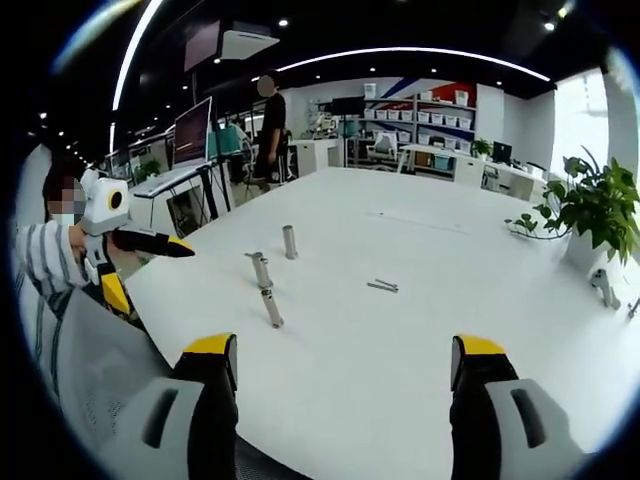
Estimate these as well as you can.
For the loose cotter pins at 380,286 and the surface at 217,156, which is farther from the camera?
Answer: The surface at 217,156.
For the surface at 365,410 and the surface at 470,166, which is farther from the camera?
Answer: The surface at 470,166.
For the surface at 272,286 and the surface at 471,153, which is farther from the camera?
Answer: The surface at 471,153.
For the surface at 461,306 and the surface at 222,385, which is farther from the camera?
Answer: The surface at 461,306.
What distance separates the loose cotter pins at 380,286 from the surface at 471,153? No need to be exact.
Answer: 3579 mm.
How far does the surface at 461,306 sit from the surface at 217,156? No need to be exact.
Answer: 2027 mm.
